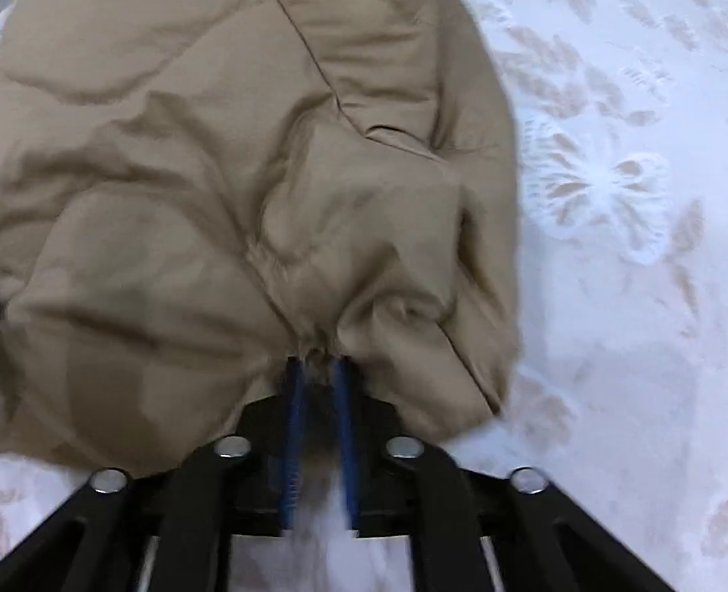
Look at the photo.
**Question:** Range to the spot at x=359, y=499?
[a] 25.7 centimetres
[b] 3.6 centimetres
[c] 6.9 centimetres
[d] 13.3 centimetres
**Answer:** [c]

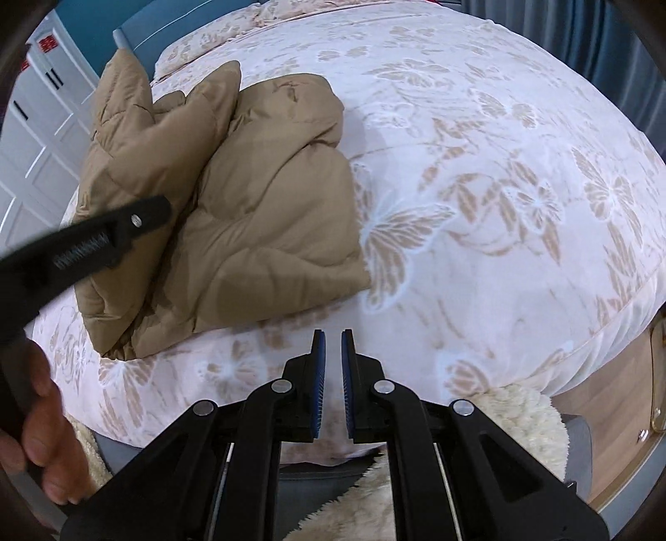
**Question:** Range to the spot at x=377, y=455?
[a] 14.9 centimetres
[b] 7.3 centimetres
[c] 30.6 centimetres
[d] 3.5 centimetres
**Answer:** [a]

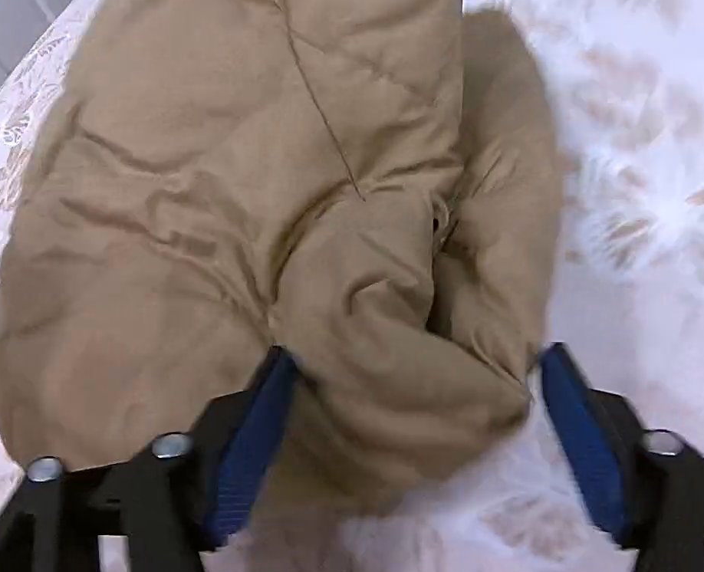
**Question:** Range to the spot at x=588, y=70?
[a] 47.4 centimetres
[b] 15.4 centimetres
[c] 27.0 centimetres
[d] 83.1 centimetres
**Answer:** [c]

